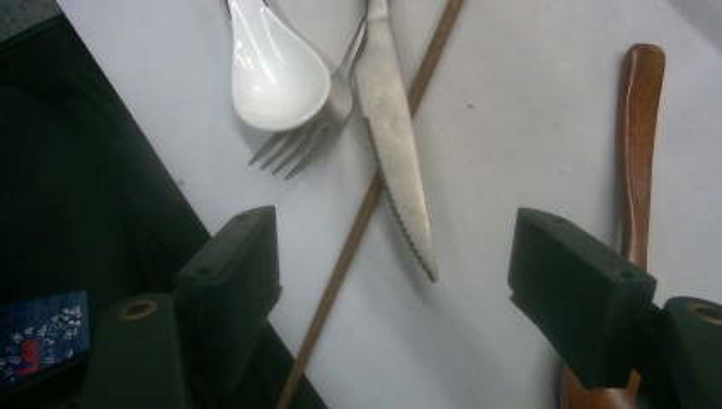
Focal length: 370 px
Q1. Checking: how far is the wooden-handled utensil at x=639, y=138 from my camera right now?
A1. 16.0 cm

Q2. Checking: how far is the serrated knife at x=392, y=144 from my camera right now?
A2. 15.0 cm

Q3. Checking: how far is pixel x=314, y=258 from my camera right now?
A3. 16.0 cm

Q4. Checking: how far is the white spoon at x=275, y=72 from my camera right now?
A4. 16.2 cm

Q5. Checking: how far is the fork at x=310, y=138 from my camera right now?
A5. 16.1 cm

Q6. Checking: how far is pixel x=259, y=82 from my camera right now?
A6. 16.0 cm

